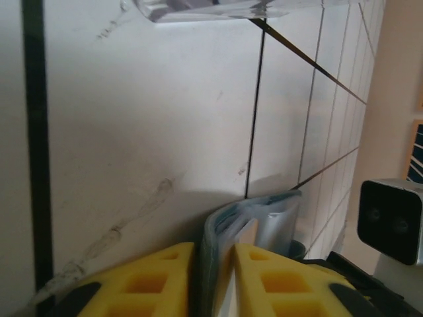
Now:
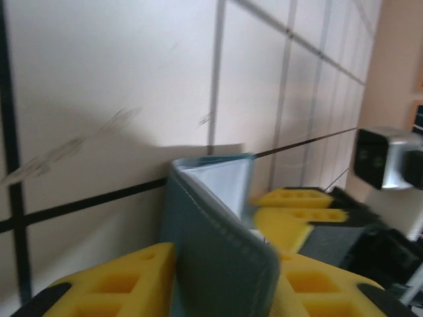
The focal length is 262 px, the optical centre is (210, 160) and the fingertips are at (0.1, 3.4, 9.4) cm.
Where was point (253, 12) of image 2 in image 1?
[288, 48]
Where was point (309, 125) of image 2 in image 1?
[325, 155]
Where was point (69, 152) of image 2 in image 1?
[110, 242]
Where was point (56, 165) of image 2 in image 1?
[94, 260]
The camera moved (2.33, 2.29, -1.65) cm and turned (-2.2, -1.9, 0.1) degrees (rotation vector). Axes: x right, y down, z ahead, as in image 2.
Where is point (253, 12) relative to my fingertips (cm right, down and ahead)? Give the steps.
Same point in image 1: (288, 48)
Lens distortion: small
With the camera's turn undone = (288, 48) rotated by (2.2, 1.9, -0.1) degrees = (299, 34)
Parallax in x = 299 - 253 = 46 px
Pixels from centre = 299 - 210 = 89 px
Depth = (focal length × move right - pixels from centre × move ahead) / parallax = (262 × 2.33 - 89 × (-1.65)) / 46 = (610.46 - (-146.85)) / 46 = 757.31 / 46 = 16.5 cm
Right of the camera = (x - centre x) × depth / focal length = (253 - 210) × 16.5 / 262 = 2.7 cm
Down from the camera = (y - centre y) × depth / focal length = (12 - 160) × 16.5 / 262 = -9.3 cm
Offset = (right, down, depth) - fingertips = (2.7, -9.3, 16.5) - (0.1, 3.4, 9.4) = (2.6, -12.7, 7.1) cm
Between the fingers? no
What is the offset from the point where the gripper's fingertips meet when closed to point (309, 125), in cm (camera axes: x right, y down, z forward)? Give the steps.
Same point in image 1: (325, 155)
Lens distortion: small
With the camera's turn undone = (325, 155) rotated by (2.2, 1.9, -0.1) degrees = (336, 145)
Parallax in x = 336 - 309 = 27 px
Pixels from centre = 336 - 210 = 126 px
Depth = (focal length × move right - pixels from centre × move ahead) / parallax = (262 × 2.33 - 126 × (-1.65)) / 27 = (610.46 - (-207.9)) / 27 = 818.36 / 27 = 30.3 cm
Right of the camera = (x - centre x) × depth / focal length = (309 - 210) × 30.3 / 262 = 11.4 cm
Down from the camera = (y - centre y) × depth / focal length = (125 - 160) × 30.3 / 262 = -4.0 cm
Offset = (right, down, depth) - fingertips = (11.4, -4.0, 30.3) - (0.1, 3.4, 9.4) = (11.3, -7.4, 20.9) cm
Between the fingers? no
